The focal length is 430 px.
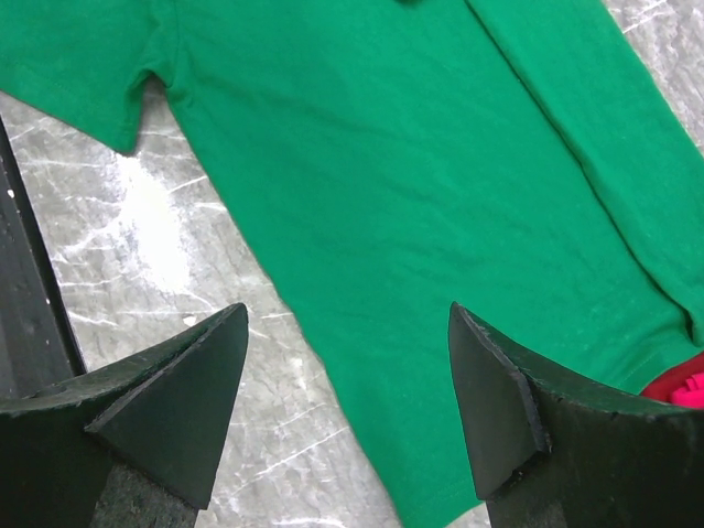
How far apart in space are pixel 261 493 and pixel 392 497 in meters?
0.090

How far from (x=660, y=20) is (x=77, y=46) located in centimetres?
48.4

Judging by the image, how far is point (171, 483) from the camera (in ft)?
0.303

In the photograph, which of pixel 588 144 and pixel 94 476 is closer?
pixel 94 476

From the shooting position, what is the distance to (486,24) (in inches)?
13.87

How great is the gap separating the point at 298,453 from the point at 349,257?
0.142m

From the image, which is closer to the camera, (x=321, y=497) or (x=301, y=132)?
(x=321, y=497)

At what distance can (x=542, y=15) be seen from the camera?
359 millimetres

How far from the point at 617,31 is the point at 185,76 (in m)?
0.361

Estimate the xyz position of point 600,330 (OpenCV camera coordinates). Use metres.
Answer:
(0.194, 0.051, 0.331)

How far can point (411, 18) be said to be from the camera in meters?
0.346

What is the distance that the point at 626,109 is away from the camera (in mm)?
356

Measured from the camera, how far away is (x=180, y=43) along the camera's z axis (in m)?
0.323

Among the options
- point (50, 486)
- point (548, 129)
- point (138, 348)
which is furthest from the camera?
point (548, 129)

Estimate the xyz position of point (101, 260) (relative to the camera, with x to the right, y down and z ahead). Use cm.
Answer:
(-17.3, -0.2, 30.1)

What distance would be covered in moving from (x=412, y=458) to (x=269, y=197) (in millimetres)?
213

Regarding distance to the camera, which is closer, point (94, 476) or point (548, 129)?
point (94, 476)

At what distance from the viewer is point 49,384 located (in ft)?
0.939

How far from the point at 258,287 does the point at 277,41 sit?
0.623 ft

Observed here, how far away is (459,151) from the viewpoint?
338 millimetres

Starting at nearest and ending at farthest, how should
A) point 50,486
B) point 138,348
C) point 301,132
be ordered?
point 50,486 → point 138,348 → point 301,132

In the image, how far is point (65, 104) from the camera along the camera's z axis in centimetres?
30.8

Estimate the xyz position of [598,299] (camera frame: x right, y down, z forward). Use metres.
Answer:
(0.194, 0.028, 0.334)
